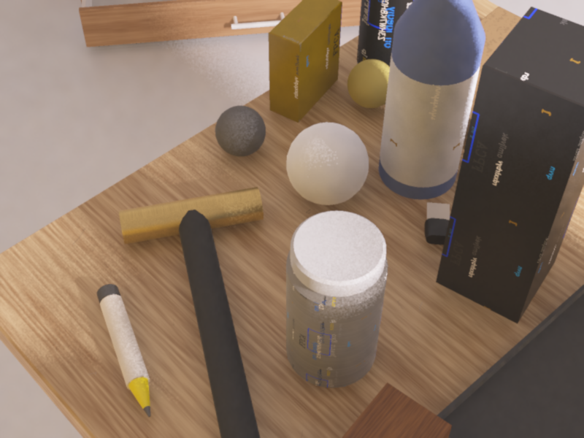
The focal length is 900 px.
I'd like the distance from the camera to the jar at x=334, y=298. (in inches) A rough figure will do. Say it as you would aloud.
Twenty-one inches
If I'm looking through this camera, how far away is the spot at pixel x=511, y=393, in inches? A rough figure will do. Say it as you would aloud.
Twenty-four inches
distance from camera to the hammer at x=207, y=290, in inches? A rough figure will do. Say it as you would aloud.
Twenty-five inches
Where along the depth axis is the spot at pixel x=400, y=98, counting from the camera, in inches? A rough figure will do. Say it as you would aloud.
Twenty-six inches
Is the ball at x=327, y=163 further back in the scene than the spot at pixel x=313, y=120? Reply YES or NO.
NO
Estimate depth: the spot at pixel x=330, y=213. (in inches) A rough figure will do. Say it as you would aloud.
Twenty-two inches
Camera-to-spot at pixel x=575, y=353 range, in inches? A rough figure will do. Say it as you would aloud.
Twenty-five inches
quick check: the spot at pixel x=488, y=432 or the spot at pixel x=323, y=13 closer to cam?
The spot at pixel x=488, y=432
